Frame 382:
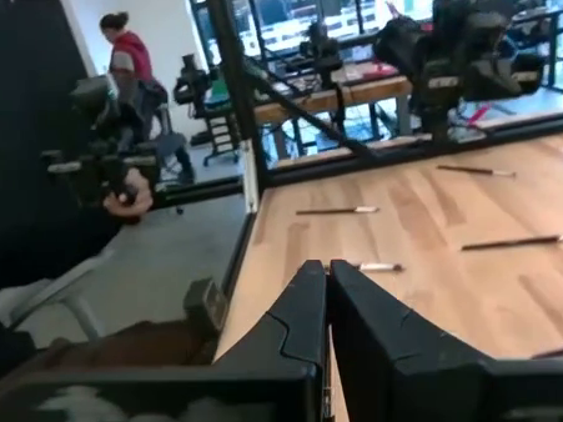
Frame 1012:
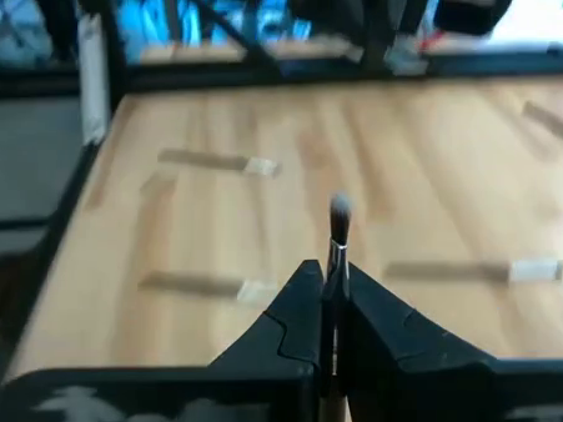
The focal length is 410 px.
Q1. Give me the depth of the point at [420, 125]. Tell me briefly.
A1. The point at [420, 125] sits about 51.3 cm away.

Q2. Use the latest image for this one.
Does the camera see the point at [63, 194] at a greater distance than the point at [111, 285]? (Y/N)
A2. Y.

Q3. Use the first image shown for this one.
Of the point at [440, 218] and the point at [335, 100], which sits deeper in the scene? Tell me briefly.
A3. The point at [335, 100], I'd say.

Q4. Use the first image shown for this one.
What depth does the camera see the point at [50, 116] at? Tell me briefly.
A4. Somewhere near 267.4 cm.

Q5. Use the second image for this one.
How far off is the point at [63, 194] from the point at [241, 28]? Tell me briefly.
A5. I get 30.4 cm.

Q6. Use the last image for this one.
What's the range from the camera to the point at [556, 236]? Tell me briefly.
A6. Estimated at 37.1 cm.

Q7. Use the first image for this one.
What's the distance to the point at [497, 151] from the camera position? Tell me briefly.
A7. Maybe 73.6 cm.

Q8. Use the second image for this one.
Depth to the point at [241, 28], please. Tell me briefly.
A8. Looks like 53.8 cm.

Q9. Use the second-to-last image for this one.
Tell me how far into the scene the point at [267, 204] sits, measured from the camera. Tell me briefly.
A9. The depth is 76.0 cm.

